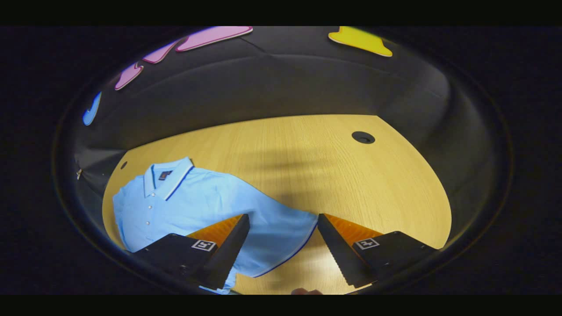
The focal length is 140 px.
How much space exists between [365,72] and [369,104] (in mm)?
144

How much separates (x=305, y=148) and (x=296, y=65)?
0.739 feet

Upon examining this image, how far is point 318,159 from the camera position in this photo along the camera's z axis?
275mm

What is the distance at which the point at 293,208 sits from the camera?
0.202 meters

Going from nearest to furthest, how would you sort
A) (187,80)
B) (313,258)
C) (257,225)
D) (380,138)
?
(313,258) → (257,225) → (187,80) → (380,138)

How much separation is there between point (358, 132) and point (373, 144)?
2.29 inches

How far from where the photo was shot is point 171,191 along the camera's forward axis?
22.0cm

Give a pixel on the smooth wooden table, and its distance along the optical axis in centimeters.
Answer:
[307,166], 26.3 centimeters

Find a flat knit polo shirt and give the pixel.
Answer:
(197, 206)

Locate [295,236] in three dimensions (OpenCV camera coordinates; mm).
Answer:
(18, 115, 163)

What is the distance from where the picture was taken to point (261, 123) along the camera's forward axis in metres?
0.394

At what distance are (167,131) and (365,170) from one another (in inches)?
24.54

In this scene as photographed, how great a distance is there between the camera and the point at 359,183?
22.5 cm

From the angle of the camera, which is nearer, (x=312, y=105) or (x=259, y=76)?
(x=259, y=76)

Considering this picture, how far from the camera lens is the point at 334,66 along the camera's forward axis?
0.250 metres

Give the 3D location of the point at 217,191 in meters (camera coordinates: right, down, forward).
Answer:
(-0.116, 0.060, 0.227)

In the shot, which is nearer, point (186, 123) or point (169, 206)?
point (169, 206)

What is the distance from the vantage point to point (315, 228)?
0.170 m

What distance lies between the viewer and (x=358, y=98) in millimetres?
348
